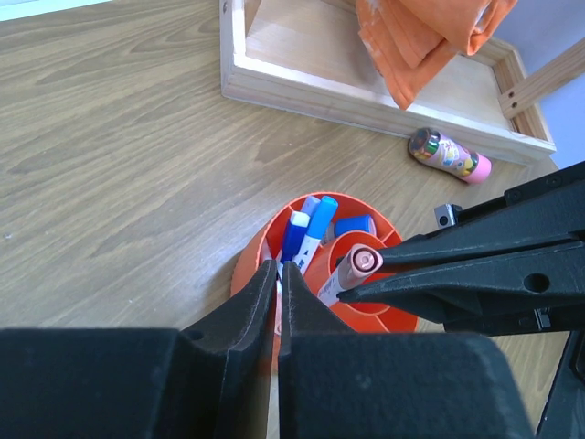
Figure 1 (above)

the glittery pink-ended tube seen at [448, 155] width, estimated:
4 centimeters
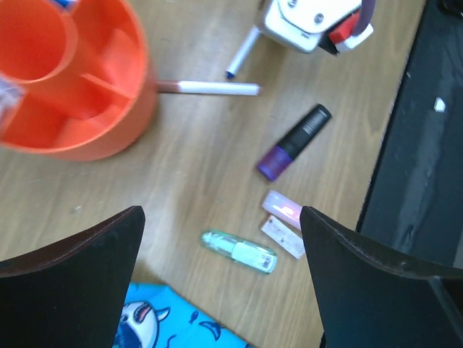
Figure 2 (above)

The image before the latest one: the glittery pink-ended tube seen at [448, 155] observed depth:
49 centimeters
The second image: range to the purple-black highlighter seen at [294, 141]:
31 centimeters
